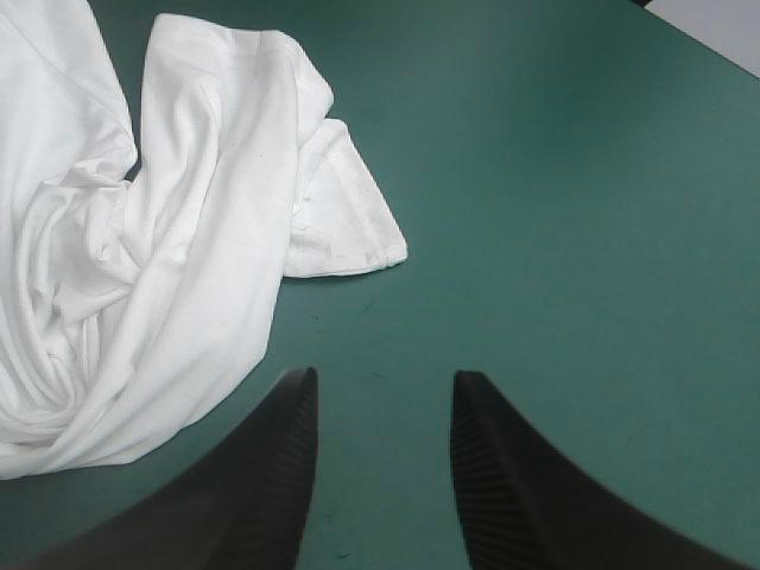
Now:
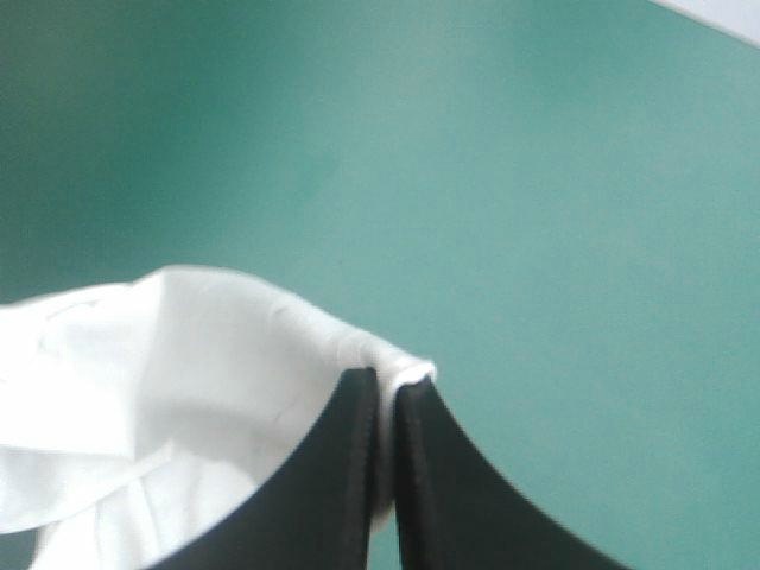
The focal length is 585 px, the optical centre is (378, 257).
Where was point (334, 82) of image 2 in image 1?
[388, 53]
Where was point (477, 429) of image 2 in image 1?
[490, 359]
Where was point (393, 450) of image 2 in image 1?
on the gripper
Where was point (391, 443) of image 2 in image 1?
on the gripper
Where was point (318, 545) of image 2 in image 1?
on the gripper
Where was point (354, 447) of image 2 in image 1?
on the gripper
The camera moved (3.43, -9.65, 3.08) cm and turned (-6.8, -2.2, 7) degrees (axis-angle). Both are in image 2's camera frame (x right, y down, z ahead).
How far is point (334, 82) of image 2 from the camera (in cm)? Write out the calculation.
Match in image 1: (388, 53)
Lens distortion: small
Without the rotation = (388, 53) rotated by (6.8, 2.2, -7) degrees = (381, -30)
Parallax in y = -30 - 82 = -112 px
Pixels from centre = -30 - 257 = -287 px
Depth = (focal length · move down - pixels from centre · move ahead) / parallax = (585 · (-9.65) - (-287) · 3.08) / (-112) = (-5645.25 - (-883.96)) / (-112) = -4761.29 / (-112) = 42.5 cm
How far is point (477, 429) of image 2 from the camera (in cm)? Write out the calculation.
Match in image 1: (490, 359)
Lens distortion: small
Without the rotation = (490, 359) rotated by (6.8, 2.2, -7) degrees = (519, 274)
Parallax in y = 274 - 429 = -155 px
Pixels from centre = 274 - 257 = 17 px
Depth = (focal length · move down - pixels from centre · move ahead) / parallax = (585 · (-9.65) - 17 · 3.08) / (-155) = (-5645.25 - 52.36) / (-155) = -5697.61 / (-155) = 36.8 cm
